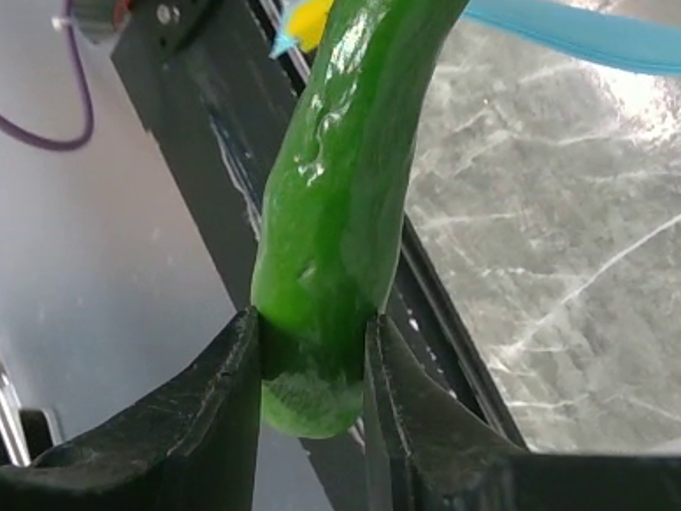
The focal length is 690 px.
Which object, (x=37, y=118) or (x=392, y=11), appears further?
(x=37, y=118)

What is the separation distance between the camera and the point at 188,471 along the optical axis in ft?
0.231

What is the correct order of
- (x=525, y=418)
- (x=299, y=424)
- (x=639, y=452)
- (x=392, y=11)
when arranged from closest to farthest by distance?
(x=392, y=11) → (x=299, y=424) → (x=639, y=452) → (x=525, y=418)

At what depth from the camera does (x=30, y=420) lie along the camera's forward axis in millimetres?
657

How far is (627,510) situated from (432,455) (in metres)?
0.044

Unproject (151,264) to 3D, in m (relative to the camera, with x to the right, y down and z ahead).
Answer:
(-0.132, 0.006, 0.481)

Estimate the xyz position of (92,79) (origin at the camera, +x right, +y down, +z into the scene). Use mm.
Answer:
(-179, -127, 493)

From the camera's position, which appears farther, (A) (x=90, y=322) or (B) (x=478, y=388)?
(A) (x=90, y=322)

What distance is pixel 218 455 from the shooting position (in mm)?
87

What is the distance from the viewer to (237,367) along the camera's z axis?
0.108 meters

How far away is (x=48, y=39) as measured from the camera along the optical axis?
530 mm

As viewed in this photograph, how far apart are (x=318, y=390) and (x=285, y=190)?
43 millimetres

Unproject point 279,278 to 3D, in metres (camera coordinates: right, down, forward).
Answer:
(-0.012, 0.004, 0.136)

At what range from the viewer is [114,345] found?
1.768 ft

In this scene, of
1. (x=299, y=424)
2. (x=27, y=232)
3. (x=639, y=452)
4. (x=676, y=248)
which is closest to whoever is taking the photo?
(x=299, y=424)

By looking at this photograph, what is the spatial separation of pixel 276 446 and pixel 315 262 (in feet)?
1.035

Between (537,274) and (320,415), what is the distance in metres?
0.171

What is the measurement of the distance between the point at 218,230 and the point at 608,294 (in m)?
0.236

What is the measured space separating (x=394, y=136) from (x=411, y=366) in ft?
0.140

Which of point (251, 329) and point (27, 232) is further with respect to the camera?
point (27, 232)

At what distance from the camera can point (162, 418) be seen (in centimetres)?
8.7

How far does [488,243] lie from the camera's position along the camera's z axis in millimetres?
307

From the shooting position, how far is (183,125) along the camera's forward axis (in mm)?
428
